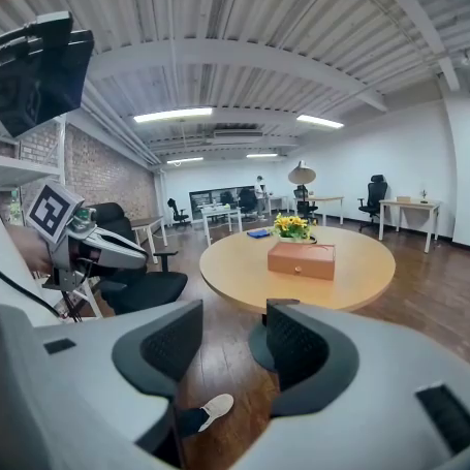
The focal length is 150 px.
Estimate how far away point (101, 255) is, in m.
0.182
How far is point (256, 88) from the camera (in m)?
2.226
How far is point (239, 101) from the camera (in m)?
2.616
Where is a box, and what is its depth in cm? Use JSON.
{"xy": [302, 260], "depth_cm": 49.2}
